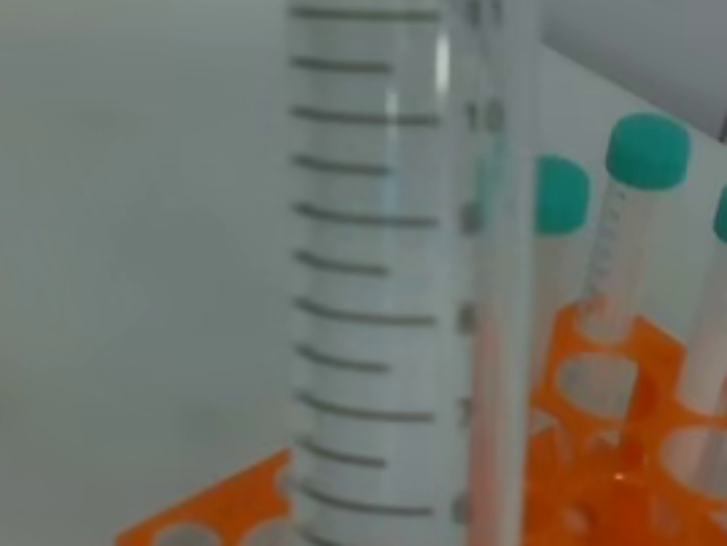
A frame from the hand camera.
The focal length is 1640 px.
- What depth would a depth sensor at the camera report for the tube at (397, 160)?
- 9.8 centimeters
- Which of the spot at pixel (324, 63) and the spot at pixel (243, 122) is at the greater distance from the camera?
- The spot at pixel (243, 122)
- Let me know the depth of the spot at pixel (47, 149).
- 59.5 centimeters
